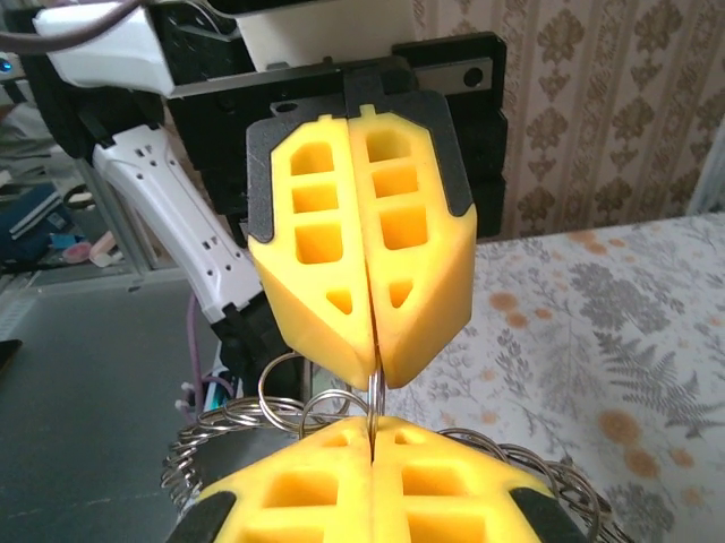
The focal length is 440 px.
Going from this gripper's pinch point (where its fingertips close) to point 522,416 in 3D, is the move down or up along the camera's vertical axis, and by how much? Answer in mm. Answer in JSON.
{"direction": "down", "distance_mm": 123}

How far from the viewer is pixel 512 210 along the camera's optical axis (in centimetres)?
79.5

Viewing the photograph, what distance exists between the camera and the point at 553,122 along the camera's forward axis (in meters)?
0.70

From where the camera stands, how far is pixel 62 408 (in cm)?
54.7

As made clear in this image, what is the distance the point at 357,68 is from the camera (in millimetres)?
127

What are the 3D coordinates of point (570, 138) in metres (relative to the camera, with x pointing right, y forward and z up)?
(0.336, 0.721, 0.218)

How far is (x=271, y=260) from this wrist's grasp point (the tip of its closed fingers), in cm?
4.4

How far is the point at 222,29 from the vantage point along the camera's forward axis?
8.57 inches

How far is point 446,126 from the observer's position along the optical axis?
0.11 metres

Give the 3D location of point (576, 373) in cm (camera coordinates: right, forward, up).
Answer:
(24.6, 51.4, -12.0)

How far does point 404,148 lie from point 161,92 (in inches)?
9.72

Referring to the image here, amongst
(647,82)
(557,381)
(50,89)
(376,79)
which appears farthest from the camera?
(647,82)

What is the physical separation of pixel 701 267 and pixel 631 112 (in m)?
0.27

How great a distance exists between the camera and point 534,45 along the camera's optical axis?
0.63 metres

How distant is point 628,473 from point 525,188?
0.49m

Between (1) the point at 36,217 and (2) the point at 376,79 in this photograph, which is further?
(1) the point at 36,217

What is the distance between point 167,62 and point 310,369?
388 millimetres

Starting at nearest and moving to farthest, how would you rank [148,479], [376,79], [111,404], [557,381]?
[376,79]
[148,479]
[557,381]
[111,404]

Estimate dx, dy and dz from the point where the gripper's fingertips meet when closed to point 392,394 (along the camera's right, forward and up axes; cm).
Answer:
(3.0, 42.4, -10.8)

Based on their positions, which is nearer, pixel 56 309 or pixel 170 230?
pixel 170 230

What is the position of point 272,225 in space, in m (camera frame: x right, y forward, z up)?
(-0.021, 0.099, 0.010)

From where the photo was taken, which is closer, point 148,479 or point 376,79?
point 376,79

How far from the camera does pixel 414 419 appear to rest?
0.49 metres

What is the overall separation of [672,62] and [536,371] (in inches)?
20.73

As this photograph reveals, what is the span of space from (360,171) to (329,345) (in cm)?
4.1

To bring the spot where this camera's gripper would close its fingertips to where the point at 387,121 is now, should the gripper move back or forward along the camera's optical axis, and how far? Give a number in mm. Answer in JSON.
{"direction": "forward", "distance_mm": 17}

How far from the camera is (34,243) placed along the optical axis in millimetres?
832
